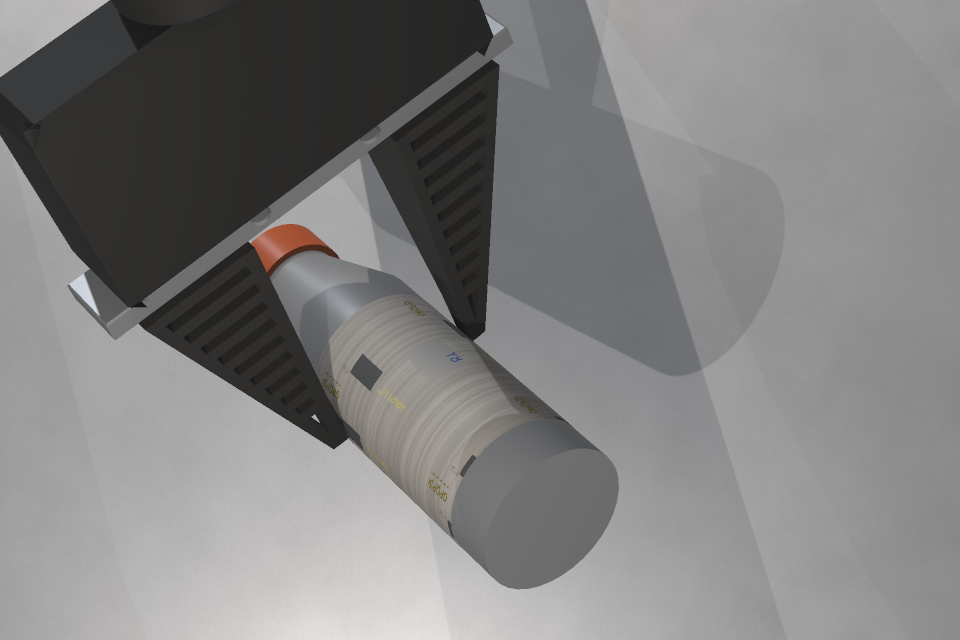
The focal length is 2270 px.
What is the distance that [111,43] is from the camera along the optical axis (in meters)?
0.510

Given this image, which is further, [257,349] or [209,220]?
[257,349]

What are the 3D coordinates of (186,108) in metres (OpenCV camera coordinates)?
(-0.067, -0.048, 0.516)

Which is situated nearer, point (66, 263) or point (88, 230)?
point (88, 230)

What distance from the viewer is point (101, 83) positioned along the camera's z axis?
50.3cm

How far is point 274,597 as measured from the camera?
0.832 meters

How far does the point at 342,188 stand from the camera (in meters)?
0.854

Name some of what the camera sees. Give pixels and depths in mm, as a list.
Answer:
- bottle (443,415): 588 mm

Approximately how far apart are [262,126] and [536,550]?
13.4 cm

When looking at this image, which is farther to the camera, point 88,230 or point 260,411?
point 260,411

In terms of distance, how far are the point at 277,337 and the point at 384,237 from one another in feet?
0.895

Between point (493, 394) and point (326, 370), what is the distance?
0.179 feet

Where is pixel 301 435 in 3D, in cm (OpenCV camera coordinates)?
(-6.6, 4.3, 84.1)

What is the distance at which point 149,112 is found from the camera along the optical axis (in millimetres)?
511

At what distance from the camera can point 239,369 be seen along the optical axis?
0.578 m

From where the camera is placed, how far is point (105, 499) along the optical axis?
0.838m

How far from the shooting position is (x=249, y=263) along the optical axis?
21.79 inches
